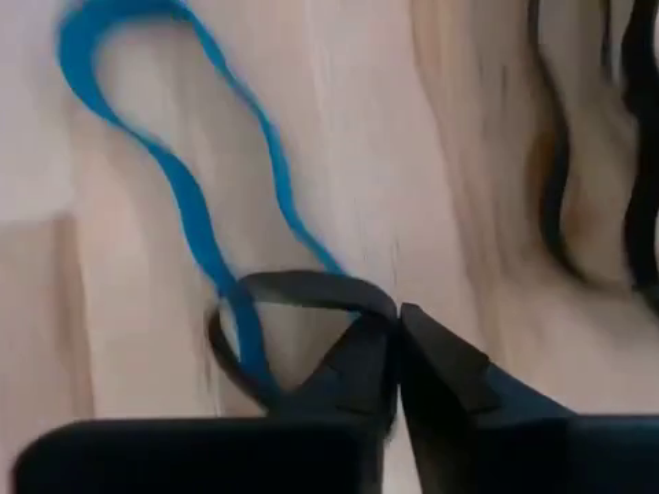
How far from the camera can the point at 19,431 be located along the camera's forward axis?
154 millimetres

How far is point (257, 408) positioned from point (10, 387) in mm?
87

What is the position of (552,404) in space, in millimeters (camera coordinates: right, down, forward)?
(31, 22, 61)

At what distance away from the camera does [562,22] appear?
0.130 m

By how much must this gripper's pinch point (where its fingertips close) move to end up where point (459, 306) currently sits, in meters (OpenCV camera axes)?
(0.022, -0.001, 0.022)

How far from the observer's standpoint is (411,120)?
137mm

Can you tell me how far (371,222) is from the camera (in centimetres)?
13.7

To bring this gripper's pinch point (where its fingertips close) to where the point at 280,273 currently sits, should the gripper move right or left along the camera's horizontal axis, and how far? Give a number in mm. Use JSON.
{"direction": "left", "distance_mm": 32}

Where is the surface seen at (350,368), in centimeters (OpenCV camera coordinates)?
(0.4, 1.9, 7.1)

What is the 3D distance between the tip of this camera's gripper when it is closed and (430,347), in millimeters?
29

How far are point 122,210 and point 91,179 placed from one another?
0.017 m

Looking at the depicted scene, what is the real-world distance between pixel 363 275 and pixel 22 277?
0.386 feet

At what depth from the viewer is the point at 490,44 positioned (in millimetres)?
134

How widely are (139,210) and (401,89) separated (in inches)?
3.72

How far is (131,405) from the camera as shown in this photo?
148 mm

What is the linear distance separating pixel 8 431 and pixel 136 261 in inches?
2.85

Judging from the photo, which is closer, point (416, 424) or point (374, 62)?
point (416, 424)

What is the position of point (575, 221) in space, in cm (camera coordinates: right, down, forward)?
(7.2, -0.7, 12.6)

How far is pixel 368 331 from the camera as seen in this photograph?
87mm

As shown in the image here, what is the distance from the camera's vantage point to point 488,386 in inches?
2.54

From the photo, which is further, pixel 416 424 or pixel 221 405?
pixel 221 405

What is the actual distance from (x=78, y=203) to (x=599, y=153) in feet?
0.550

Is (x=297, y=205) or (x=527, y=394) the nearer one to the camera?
(x=527, y=394)

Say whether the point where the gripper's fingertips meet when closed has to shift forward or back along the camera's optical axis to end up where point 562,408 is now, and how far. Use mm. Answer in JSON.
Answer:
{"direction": "back", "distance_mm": 50}

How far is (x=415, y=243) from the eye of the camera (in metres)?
0.134

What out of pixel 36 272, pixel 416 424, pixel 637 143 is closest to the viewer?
pixel 416 424

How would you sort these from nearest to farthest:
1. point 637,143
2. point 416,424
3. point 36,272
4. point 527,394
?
point 527,394
point 416,424
point 637,143
point 36,272
